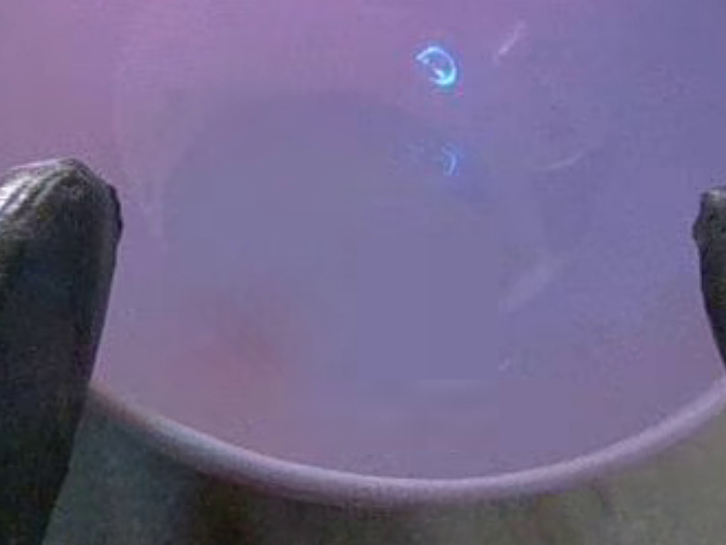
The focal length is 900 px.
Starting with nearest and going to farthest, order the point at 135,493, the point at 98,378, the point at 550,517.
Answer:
the point at 98,378, the point at 135,493, the point at 550,517

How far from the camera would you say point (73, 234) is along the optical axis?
0.086 metres

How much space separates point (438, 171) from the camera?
0.183 meters

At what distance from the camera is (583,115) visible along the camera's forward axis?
0.172 metres

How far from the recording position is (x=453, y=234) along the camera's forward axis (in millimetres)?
176

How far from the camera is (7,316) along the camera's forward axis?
7.1cm

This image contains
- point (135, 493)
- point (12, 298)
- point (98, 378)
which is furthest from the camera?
point (135, 493)

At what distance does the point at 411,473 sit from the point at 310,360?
3.6 centimetres

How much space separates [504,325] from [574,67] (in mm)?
54

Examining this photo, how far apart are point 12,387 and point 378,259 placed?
10.5cm

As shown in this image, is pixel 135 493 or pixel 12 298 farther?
pixel 135 493

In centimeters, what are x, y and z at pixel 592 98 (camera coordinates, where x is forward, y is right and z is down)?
(17.1, 4.5, -3.4)

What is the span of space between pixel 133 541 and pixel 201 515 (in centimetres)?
1.1

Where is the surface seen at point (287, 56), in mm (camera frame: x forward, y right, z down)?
(184, -16, -46)

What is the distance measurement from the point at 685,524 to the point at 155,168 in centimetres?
12.3

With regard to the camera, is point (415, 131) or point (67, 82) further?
point (415, 131)

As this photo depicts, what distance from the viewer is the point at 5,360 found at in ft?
0.231

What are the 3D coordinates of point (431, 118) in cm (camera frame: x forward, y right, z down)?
(18.7, 1.4, -3.3)

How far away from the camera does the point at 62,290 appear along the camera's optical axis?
8.3 centimetres

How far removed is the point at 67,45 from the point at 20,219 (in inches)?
3.29

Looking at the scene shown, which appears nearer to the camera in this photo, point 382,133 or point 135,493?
point 135,493

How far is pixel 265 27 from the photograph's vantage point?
18.1cm

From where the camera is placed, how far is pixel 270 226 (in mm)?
171
